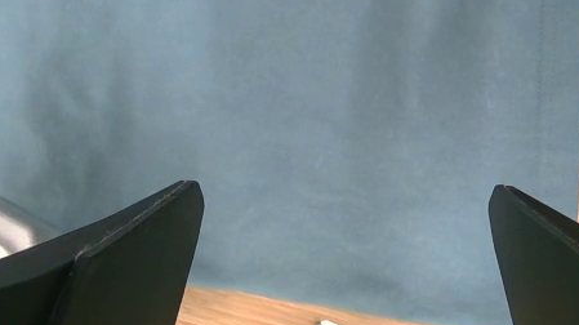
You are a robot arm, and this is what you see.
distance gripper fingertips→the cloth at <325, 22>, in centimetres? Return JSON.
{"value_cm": 15.8}
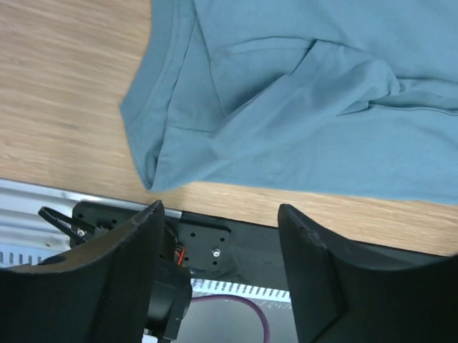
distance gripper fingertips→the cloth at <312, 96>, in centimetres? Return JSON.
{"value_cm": 22.9}
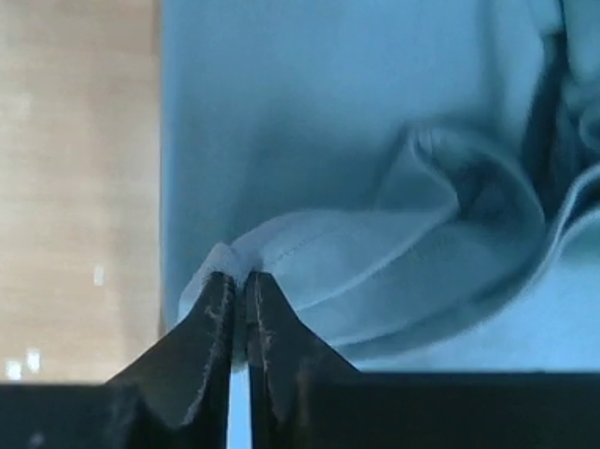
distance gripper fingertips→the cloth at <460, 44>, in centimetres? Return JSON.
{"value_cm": 10.9}
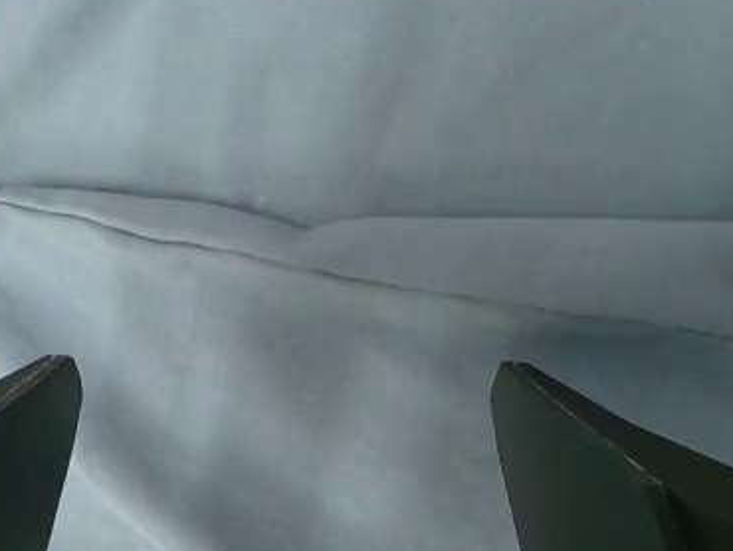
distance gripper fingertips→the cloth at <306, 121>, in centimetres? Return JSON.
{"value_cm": 6.1}
